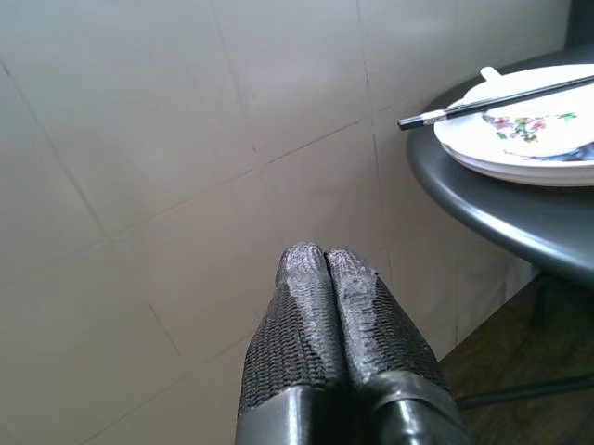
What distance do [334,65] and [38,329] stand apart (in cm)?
46.0

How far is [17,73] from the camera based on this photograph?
320 millimetres

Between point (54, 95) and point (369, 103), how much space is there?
0.378 meters

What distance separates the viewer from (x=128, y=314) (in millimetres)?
454

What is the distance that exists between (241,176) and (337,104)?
163mm

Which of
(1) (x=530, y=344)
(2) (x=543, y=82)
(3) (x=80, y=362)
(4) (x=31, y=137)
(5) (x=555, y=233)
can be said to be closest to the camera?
(5) (x=555, y=233)

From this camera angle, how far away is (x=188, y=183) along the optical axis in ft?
1.421

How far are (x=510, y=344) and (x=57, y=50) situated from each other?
1.046m

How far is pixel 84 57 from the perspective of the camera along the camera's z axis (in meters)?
0.339

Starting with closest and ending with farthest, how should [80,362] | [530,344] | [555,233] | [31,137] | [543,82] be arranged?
1. [555,233]
2. [31,137]
3. [543,82]
4. [80,362]
5. [530,344]

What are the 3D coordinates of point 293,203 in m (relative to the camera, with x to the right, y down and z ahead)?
(-0.007, -0.025, 0.525)

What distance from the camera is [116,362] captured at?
470 millimetres

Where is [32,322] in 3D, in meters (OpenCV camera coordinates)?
(-0.283, 0.107, 0.398)

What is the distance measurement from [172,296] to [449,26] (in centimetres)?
55.1

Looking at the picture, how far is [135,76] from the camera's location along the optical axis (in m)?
0.366

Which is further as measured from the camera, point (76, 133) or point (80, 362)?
point (80, 362)

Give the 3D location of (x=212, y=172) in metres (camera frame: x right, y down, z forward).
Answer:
(-0.102, -0.057, 0.444)

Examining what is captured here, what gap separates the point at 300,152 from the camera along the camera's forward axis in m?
0.500

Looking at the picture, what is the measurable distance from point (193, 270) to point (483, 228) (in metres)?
0.339

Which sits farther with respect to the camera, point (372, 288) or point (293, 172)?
point (293, 172)

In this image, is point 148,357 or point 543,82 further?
point 148,357

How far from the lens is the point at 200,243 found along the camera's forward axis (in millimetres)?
470

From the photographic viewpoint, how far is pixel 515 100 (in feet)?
1.027
